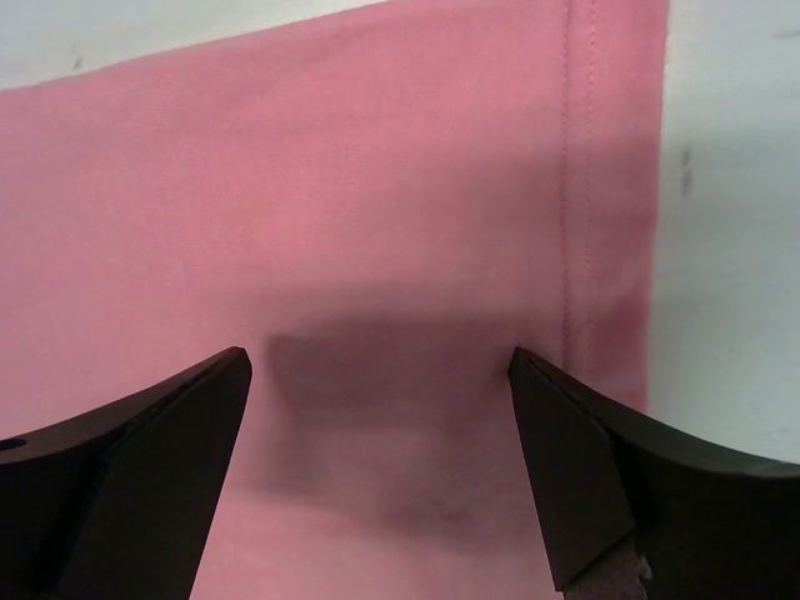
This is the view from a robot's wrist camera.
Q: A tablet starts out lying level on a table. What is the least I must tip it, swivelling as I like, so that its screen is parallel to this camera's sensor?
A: 19°.
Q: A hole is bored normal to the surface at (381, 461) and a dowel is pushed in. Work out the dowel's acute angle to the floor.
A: 89°.
